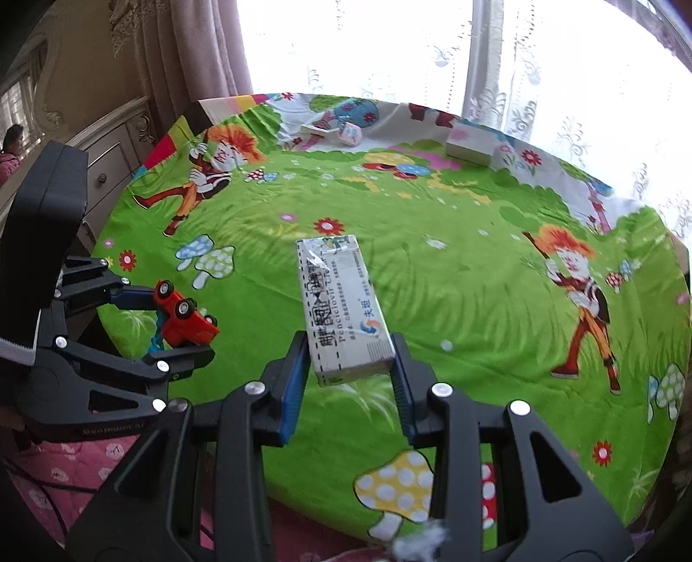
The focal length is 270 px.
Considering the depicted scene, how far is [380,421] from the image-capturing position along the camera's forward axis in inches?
6.70

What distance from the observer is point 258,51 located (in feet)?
1.776

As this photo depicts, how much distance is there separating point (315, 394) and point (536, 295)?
9.63 inches

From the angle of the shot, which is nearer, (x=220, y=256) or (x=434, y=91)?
(x=220, y=256)

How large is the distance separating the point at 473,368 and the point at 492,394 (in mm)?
29

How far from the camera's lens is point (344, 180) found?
15.30 inches

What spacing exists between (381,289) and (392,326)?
0.135 feet

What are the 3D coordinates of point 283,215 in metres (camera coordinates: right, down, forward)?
(-0.086, -0.070, 0.332)

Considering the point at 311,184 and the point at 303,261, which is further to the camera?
the point at 311,184

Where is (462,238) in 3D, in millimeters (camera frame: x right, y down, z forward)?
(136, -37, 298)

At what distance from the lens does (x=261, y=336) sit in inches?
8.61

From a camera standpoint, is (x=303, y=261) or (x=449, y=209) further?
(x=449, y=209)

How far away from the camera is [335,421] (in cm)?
17.1

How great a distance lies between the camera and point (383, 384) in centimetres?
18.9

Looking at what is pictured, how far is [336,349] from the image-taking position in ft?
0.330

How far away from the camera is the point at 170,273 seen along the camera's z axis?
267 mm

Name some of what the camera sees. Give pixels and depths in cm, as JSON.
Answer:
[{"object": "small pink cube", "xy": [350, 132], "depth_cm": 48.8}, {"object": "carton", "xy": [342, 303], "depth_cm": 11.3}, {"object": "white box", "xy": [469, 145], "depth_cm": 41.0}]

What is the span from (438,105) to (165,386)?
27.25 inches
